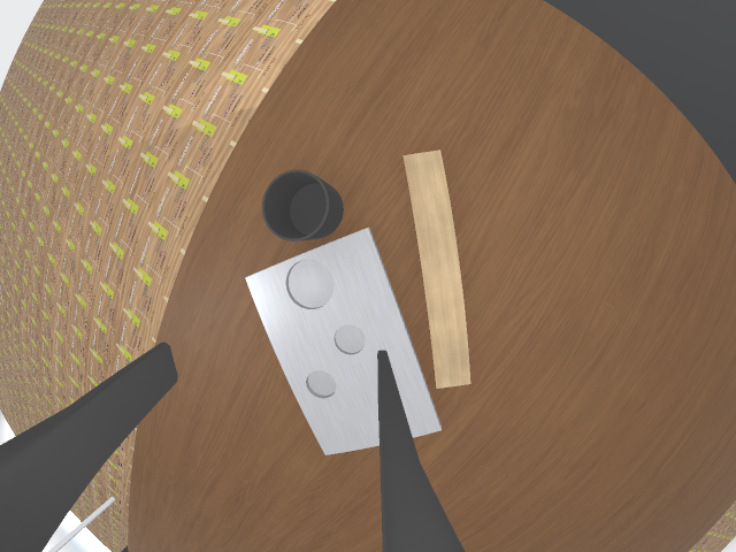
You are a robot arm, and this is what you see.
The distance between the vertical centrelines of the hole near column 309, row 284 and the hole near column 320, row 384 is 0.092 m.
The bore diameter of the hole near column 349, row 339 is 0.027 m.
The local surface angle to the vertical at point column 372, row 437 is 90°.
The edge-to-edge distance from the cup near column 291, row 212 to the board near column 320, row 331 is 0.006 m.
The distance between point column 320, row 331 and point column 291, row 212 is 0.106 m.
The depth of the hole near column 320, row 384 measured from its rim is 0.006 m.
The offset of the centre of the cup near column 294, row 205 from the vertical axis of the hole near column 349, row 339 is 0.114 m.
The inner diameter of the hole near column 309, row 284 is 0.043 m.
